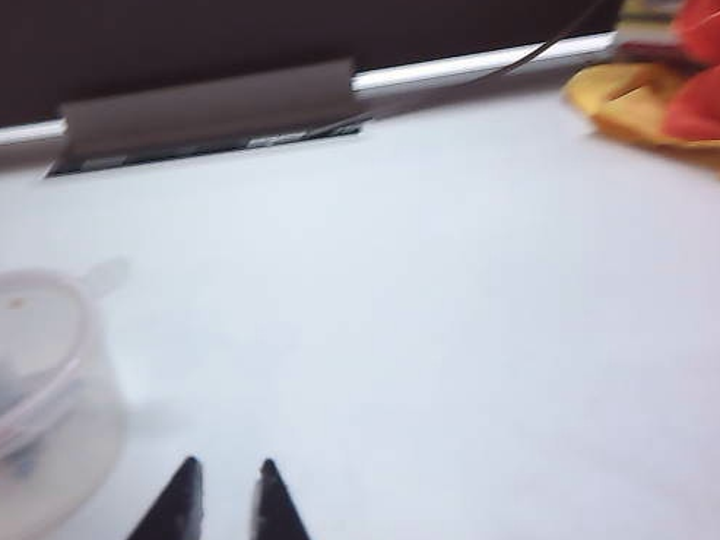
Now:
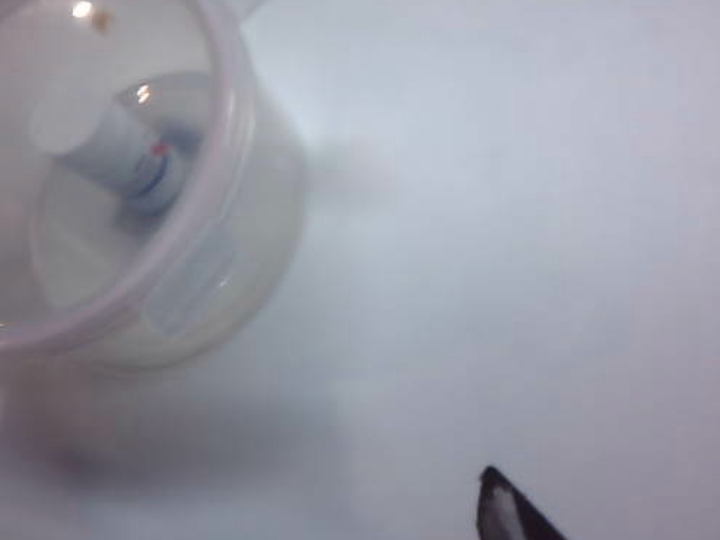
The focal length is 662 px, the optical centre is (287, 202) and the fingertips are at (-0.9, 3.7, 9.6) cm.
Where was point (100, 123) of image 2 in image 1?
out of view
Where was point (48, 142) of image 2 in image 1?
out of view
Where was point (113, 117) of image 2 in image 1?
[7, 361]
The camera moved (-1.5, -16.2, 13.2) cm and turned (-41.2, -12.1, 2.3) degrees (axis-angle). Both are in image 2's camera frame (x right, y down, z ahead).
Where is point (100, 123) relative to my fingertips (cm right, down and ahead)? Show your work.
Same point in image 1: out of view, so can't triangulate
Estimated depth ≈ 24.4 cm
Right of the camera = (x - centre x) * depth / focal length = (100 - 287) * 24.4 / 662 = -6.9 cm
Down from the camera = (y - centre y) * depth / focal length = (123 - 202) * 24.4 / 662 = -2.9 cm
Offset = (right, down, depth) - fingertips = (-6.9, -2.9, 24.4) - (-0.9, 3.7, 9.6) = (-6.0, -6.6, 14.8) cm
Between the fingers? no
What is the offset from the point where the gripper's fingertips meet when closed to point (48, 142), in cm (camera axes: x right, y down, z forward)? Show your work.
Same point in image 1: out of view, so can't triangulate
Estimated depth ≈ 24.6 cm
Right of the camera = (x - centre x) * depth / focal length = (48 - 287) * 24.6 / 662 = -8.9 cm
Down from the camera = (y - centre y) * depth / focal length = (142 - 202) * 24.6 / 662 = -2.2 cm
Offset = (right, down, depth) - fingertips = (-8.9, -2.2, 24.6) - (-0.9, 3.7, 9.6) = (-8.0, -5.9, 15.0) cm
Between the fingers? no
